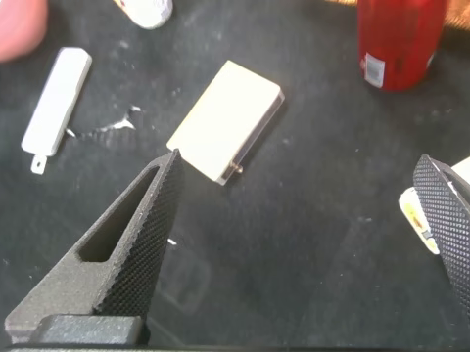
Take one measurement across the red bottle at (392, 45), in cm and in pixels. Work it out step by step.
Actual span ≈ 5.2 cm
Edge pixels: (359, 45), (437, 45)
Apparent span = 437 − 359 = 78 px
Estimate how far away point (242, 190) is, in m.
0.275
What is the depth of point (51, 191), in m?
0.336
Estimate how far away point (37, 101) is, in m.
0.376
